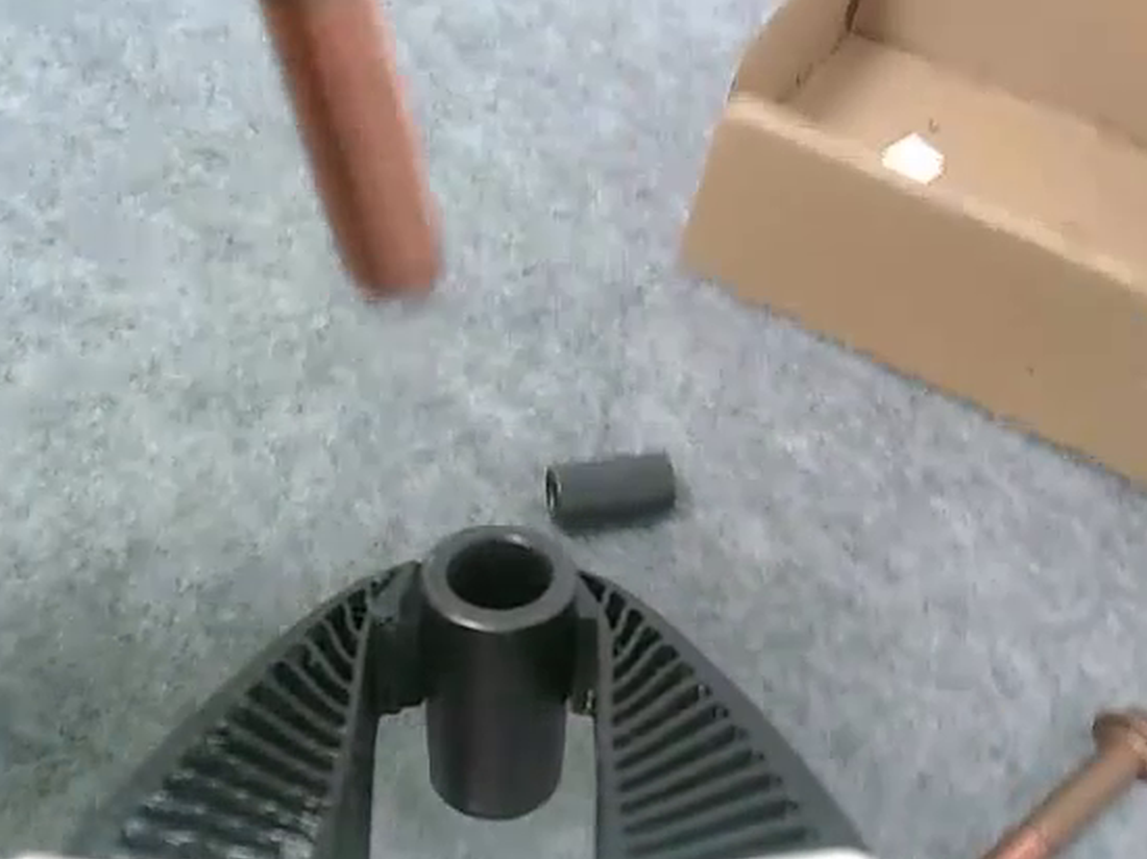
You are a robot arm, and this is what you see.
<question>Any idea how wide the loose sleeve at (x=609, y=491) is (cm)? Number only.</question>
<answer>1.9</answer>
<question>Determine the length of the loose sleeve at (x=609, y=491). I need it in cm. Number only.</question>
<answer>3.5</answer>
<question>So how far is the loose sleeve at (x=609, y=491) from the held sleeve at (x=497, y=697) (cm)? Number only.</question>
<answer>14.1</answer>
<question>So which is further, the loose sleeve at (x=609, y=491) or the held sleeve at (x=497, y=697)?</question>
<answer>loose sleeve</answer>
